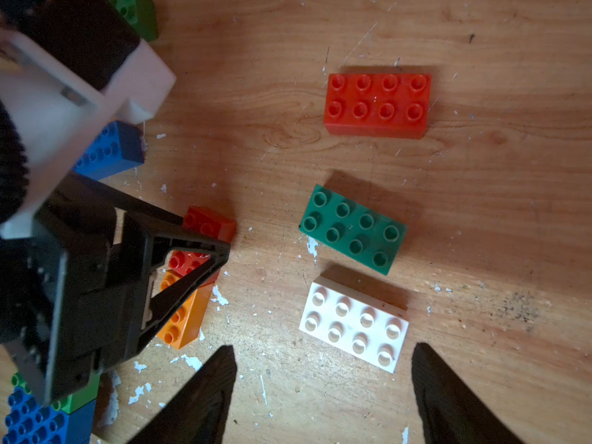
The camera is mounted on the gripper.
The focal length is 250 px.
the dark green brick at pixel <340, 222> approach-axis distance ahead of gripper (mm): 79
